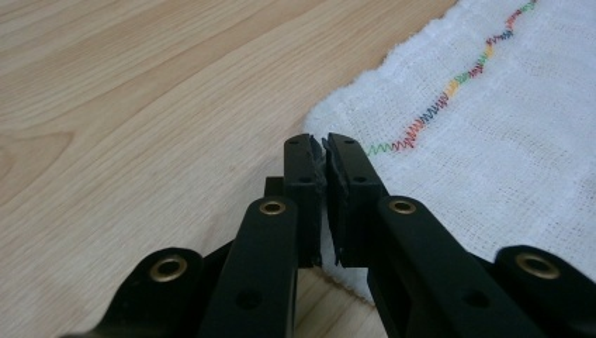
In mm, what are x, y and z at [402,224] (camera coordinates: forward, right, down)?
(67, 23, 12)

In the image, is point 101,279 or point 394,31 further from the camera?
point 394,31

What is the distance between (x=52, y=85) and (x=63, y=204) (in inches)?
2.12

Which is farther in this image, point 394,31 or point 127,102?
point 394,31

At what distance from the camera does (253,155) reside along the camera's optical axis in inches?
4.59

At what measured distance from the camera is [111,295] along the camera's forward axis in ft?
0.30

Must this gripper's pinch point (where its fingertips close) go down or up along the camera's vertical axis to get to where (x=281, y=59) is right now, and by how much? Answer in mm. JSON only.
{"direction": "up", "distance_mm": 45}

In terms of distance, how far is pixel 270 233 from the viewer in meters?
0.07

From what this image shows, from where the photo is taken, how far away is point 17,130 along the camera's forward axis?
0.366 ft

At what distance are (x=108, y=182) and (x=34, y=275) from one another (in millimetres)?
34

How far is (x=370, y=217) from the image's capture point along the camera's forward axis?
7.7 centimetres

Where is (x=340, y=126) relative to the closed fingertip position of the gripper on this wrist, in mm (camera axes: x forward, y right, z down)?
(7, 11, -12)

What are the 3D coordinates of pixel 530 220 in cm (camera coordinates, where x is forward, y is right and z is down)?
(10.4, 8.0, 1.8)

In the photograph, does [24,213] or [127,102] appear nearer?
[24,213]

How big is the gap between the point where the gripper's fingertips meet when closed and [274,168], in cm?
1.6

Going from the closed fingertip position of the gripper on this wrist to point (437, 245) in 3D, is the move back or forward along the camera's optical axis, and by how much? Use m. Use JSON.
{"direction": "back", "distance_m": 0.047}

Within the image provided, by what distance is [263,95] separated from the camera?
129 millimetres

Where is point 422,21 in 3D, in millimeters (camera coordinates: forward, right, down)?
(161, 66, -78)

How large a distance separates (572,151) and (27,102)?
215 mm

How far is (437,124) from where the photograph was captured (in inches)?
4.78

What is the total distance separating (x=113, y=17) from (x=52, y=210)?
0.09m

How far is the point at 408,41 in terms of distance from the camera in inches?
5.96

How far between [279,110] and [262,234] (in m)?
0.07

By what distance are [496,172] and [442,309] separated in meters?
0.09

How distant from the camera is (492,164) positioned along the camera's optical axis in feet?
0.37

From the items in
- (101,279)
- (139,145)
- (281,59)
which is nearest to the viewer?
(101,279)

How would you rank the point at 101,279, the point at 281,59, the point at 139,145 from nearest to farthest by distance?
the point at 101,279 → the point at 139,145 → the point at 281,59
